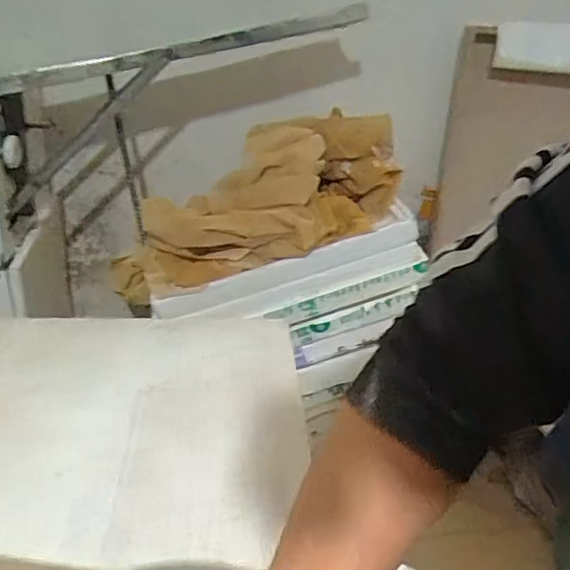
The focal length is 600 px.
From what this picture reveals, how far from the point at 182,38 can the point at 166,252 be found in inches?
18.28

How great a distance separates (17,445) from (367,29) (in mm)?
986

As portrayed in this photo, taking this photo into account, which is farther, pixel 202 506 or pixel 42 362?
pixel 42 362

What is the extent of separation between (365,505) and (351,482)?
0.013 metres

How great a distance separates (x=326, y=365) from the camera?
137.3 centimetres

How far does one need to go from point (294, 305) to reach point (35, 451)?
0.770 metres

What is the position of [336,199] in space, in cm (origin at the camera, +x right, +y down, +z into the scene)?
(11.2, -18.6, 130.8)

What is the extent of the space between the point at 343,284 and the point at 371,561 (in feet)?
3.329

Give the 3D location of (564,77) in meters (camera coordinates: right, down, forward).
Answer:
(0.682, -0.506, 1.466)

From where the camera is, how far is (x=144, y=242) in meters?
1.305

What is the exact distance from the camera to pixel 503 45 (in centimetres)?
137.5

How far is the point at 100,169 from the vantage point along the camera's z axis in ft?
4.707

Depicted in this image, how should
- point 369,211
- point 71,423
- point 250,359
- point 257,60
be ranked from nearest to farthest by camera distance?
point 71,423 → point 250,359 → point 257,60 → point 369,211

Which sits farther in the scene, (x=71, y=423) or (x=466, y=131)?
(x=466, y=131)

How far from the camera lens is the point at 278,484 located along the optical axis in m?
0.574

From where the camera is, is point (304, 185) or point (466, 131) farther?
point (466, 131)

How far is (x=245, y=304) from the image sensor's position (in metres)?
1.294

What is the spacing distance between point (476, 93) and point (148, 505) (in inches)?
47.52

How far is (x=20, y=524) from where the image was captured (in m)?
0.509

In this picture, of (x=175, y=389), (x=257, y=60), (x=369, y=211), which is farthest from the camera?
(x=369, y=211)

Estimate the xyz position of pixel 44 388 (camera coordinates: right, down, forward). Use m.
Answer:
(-0.271, 0.117, 0.675)

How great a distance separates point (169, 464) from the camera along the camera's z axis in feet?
1.938

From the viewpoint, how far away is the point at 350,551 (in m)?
0.299
